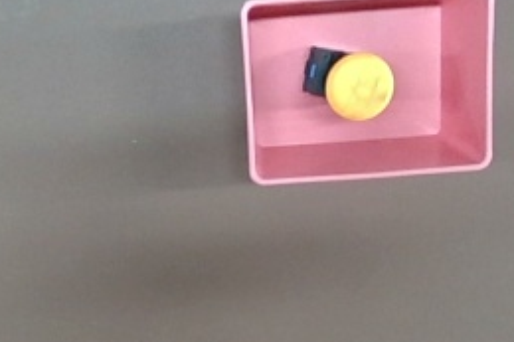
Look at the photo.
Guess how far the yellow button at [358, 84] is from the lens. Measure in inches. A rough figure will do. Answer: 17in
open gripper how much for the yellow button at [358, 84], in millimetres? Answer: 39mm
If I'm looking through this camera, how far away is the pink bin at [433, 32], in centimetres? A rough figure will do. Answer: 50cm
